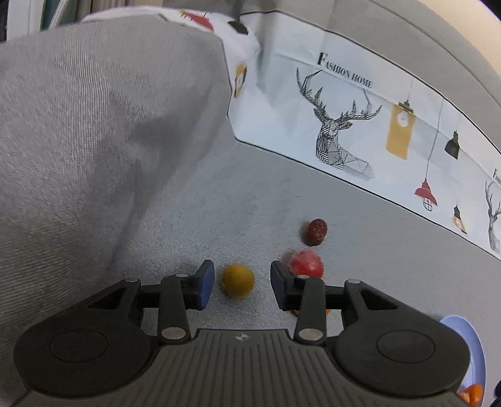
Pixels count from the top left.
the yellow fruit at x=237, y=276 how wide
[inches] 1 inch
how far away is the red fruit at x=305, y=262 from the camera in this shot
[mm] 204 millimetres
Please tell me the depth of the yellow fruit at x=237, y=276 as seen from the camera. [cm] 18 centimetres
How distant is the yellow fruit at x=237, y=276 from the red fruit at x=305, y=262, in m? 0.07 metres
